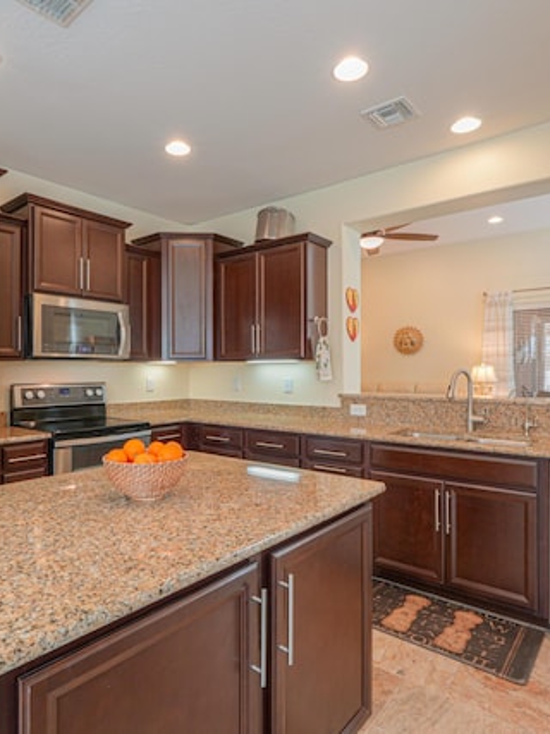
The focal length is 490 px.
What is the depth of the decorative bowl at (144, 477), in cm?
145.5
